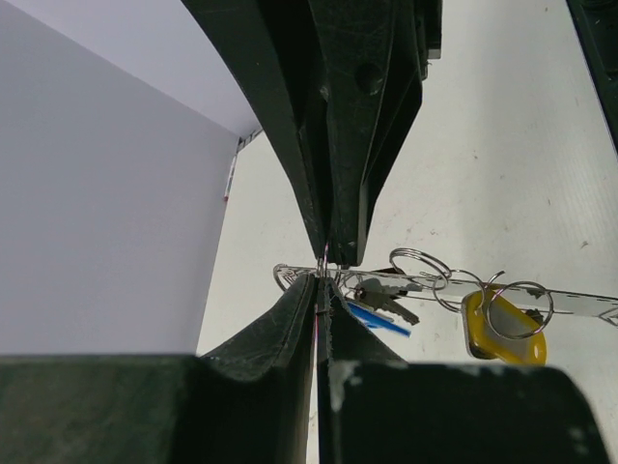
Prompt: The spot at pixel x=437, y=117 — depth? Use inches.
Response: 19.5 inches.

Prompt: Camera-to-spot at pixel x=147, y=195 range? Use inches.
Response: 33.8 inches.

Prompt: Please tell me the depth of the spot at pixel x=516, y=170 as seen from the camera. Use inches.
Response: 15.0 inches.

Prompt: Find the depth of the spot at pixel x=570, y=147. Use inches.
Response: 13.6 inches.

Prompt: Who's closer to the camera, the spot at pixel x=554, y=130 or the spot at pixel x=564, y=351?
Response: The spot at pixel x=564, y=351.

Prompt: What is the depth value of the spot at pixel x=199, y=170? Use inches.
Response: 37.8 inches.

